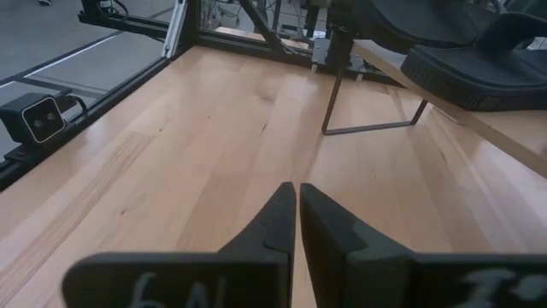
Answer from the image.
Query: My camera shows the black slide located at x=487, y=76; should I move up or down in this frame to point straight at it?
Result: up
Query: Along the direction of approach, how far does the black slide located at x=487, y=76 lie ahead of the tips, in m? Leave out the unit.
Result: 0.128
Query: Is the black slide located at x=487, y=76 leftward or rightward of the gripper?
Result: right
